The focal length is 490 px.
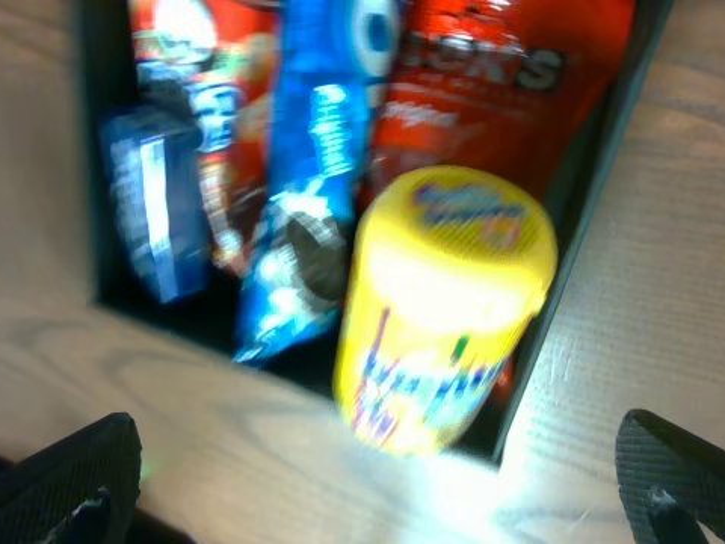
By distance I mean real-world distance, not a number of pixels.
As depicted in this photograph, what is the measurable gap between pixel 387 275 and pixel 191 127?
110mm

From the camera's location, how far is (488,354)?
0.138 metres

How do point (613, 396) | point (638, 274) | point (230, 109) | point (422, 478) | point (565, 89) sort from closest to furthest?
point (565, 89)
point (230, 109)
point (638, 274)
point (613, 396)
point (422, 478)

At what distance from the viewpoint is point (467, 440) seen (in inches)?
7.29

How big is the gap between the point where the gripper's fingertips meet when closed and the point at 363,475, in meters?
0.249

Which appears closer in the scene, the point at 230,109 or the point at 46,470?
the point at 46,470

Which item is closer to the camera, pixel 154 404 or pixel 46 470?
pixel 46 470

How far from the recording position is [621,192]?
204 millimetres

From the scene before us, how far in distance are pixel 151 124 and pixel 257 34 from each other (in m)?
0.053

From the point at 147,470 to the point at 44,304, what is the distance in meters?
0.159

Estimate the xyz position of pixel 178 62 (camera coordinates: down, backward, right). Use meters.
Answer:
(-0.082, -0.191, -0.072)

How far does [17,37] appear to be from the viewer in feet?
0.957

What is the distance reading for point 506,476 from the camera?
11.07 inches

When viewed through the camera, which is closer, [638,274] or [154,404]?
[638,274]

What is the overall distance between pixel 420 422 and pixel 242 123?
136 millimetres

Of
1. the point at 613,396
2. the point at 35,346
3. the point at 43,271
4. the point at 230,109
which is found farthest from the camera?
the point at 35,346

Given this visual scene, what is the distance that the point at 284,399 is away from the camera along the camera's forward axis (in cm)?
32.3

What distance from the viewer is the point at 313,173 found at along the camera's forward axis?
183mm

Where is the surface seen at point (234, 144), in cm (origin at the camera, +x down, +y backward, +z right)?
(-5.3, -20.3, -5.3)

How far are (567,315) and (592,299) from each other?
0.014 metres

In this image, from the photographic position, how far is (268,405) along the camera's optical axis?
13.04 inches

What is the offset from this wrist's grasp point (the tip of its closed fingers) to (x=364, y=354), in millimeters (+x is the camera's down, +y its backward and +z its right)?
(-8, -60, -1)

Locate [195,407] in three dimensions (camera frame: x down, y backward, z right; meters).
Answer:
(0.098, -0.359, -0.121)

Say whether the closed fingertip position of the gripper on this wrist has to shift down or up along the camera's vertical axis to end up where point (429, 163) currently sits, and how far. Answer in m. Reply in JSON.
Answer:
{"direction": "up", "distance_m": 0.074}

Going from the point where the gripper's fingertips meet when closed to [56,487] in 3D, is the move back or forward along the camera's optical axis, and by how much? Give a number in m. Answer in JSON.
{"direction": "back", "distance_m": 0.020}

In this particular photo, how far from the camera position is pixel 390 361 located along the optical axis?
5.83 inches

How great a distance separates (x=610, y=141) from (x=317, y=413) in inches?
9.65
